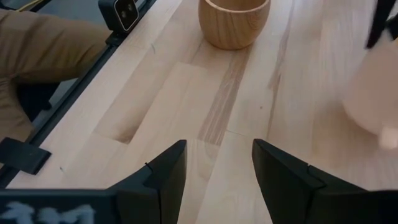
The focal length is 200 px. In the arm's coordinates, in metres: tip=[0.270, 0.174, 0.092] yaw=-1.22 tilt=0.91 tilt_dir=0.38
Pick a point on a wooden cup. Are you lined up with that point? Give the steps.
Wooden cup: pixel (234, 22)
Where the gripper would land, going straight down: (214, 186)
Gap right in the image ≈ 0.029 m
Gap up in the image ≈ 0.179 m
Image right, in the arm's axes = (cos(yaw), sin(yaw)) = (cos(-1.22), sin(-1.22)) = (0.344, -0.939)
Image up, in the arm's axes = (-sin(yaw), cos(yaw)) = (0.939, 0.344)
Move = gap right · image right + gap up · image up = 0.029 · (0.344, -0.939) + 0.179 · (0.939, 0.344) = (0.178, 0.034) m
New position = tip + move = (0.270, 0.174) + (0.178, 0.034) = (0.448, 0.208) m
Length of the move = √(0.178² + 0.034²) = 0.181 m
Lined up (within 0.02 m)? 0.181 ≥ 0.02, so no
